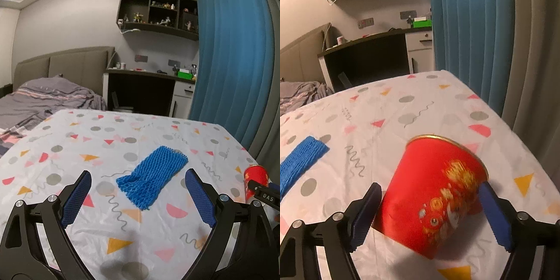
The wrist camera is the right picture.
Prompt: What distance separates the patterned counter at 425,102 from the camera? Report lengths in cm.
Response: 29.4 centimeters

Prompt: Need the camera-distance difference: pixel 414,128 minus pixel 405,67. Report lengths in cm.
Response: -94.6 centimeters

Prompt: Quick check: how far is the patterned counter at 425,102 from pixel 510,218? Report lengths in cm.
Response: 26.0 centimeters

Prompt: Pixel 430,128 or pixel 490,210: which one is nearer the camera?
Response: pixel 490,210

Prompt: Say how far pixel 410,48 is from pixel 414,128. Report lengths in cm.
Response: 105.8 centimeters

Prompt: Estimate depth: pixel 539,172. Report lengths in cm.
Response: 14.2 centimeters

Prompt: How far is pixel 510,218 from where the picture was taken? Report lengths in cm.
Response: 6.1 centimeters

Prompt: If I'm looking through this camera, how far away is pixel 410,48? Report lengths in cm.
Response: 104.0 centimeters

